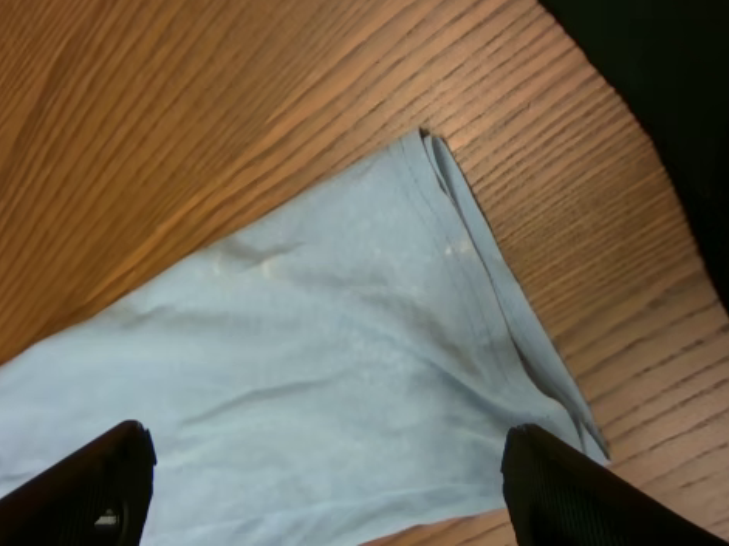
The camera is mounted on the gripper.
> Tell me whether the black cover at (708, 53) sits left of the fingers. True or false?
False
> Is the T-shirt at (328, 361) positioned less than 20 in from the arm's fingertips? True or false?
True
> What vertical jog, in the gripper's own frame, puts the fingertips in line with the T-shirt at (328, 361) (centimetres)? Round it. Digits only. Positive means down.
8
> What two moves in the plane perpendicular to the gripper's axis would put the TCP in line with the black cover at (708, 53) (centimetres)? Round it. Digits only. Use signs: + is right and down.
(14, -7)
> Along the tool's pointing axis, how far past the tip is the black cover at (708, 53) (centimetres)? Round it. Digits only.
13
